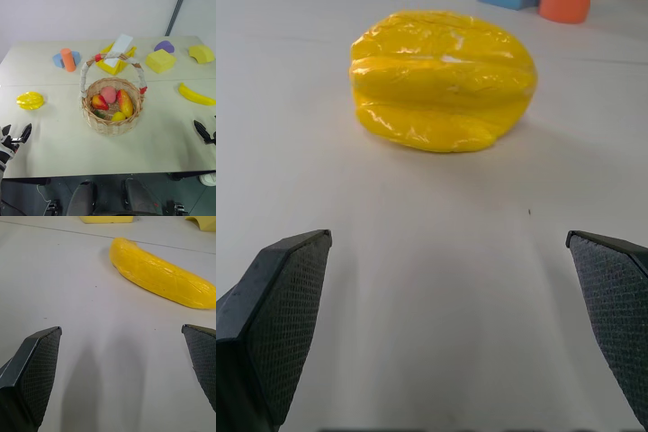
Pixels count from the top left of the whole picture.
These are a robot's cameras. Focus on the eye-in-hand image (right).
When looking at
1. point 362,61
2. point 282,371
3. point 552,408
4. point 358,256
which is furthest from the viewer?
point 362,61

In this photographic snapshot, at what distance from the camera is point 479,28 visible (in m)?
0.18

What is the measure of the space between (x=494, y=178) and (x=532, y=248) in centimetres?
4.6

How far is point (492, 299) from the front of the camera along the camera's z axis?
0.415ft

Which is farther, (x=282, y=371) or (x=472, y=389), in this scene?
(x=472, y=389)

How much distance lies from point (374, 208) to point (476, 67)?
85 mm

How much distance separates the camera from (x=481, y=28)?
7.16 inches

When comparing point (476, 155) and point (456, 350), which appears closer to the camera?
point (456, 350)

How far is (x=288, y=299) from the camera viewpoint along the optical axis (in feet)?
0.23

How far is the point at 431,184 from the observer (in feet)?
0.56

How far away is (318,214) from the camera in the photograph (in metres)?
0.15

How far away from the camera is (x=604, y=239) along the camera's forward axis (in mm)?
90

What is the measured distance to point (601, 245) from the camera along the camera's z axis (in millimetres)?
87

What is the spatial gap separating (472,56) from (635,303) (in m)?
0.14

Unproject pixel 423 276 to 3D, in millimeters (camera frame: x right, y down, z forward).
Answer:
(-3, 22, 131)

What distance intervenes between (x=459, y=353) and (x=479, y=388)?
12 mm

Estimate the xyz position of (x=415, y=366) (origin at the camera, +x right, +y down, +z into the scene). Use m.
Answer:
(-0.005, 0.046, 0.107)
